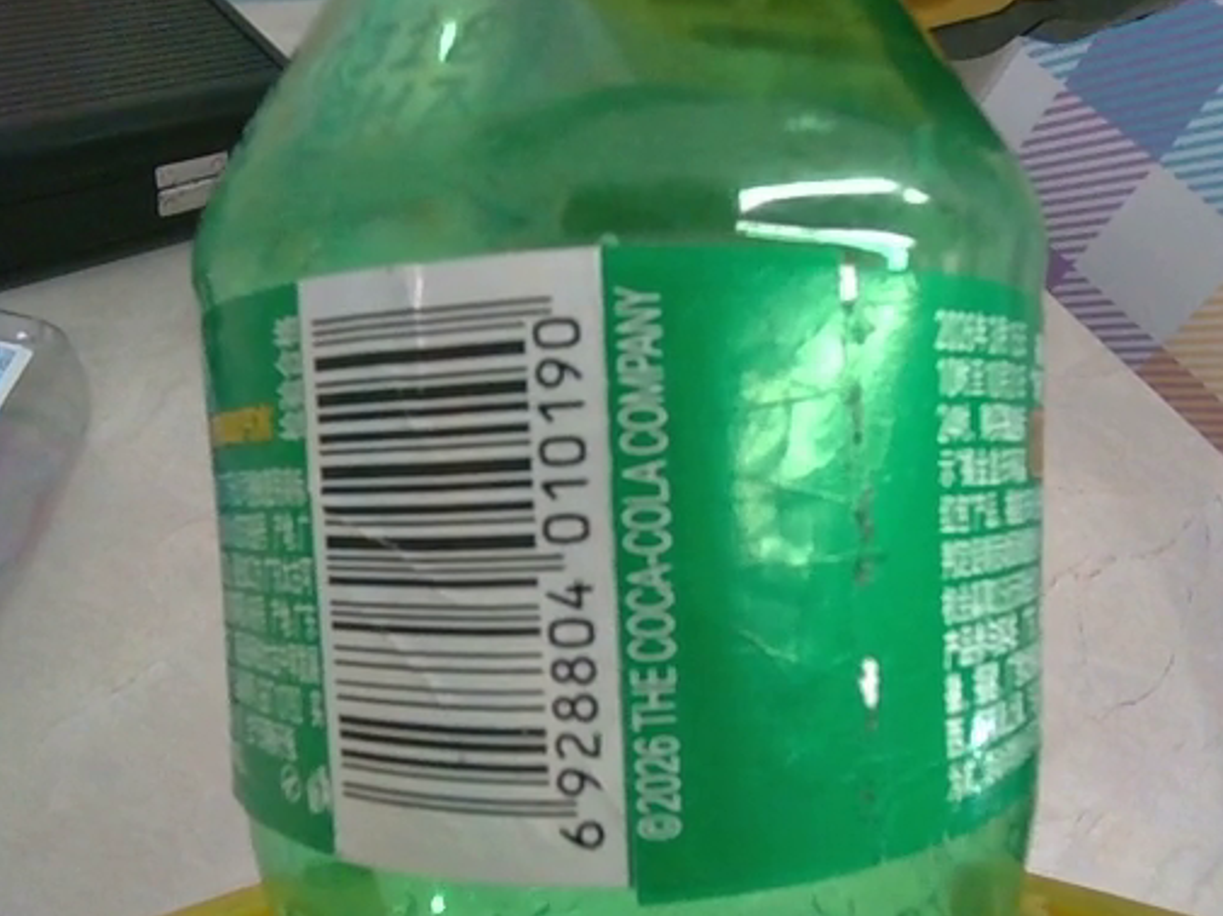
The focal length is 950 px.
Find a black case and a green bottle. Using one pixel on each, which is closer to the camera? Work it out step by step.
Black case: pixel (71, 107), depth ≈ 35.0 cm
Green bottle: pixel (618, 292), depth ≈ 5.5 cm
Depths: 5.5 < 35.0
Closer: green bottle
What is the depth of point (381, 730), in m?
0.061
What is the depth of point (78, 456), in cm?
34.3
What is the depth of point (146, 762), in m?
0.292
